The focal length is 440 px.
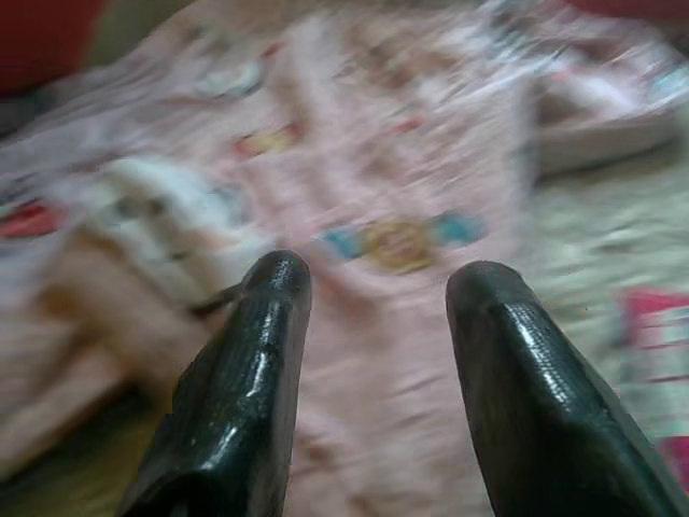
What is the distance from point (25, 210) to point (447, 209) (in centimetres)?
43.1

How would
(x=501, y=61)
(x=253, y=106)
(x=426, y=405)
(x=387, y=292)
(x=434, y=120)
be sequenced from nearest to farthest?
(x=426, y=405)
(x=387, y=292)
(x=434, y=120)
(x=253, y=106)
(x=501, y=61)

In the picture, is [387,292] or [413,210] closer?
[387,292]

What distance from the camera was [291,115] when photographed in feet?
2.083

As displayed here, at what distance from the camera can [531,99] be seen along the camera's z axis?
51.6 cm

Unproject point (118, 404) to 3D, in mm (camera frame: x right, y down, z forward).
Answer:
(-157, 100, 296)

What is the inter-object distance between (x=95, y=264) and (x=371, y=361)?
20.9 cm

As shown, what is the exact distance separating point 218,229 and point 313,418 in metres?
0.157

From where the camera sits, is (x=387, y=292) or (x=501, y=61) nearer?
(x=387, y=292)

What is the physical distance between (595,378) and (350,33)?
39.92 inches

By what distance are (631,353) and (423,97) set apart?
0.504 metres

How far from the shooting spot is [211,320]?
0.297 metres

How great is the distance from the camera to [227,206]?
397 mm

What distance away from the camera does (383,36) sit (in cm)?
91.5

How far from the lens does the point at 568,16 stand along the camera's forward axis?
91.9cm

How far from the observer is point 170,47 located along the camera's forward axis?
0.809 m

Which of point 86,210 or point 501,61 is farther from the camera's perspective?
point 501,61

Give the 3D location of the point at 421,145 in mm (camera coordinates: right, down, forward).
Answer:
(85, -130, 494)

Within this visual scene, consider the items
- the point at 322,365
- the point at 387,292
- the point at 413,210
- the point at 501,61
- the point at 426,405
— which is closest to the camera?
the point at 426,405

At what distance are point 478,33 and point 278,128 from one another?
0.556 meters

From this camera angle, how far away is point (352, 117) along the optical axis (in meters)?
0.638

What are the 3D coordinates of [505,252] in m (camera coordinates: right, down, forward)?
(0.136, -0.006, 0.371)

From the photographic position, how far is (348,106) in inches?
26.58
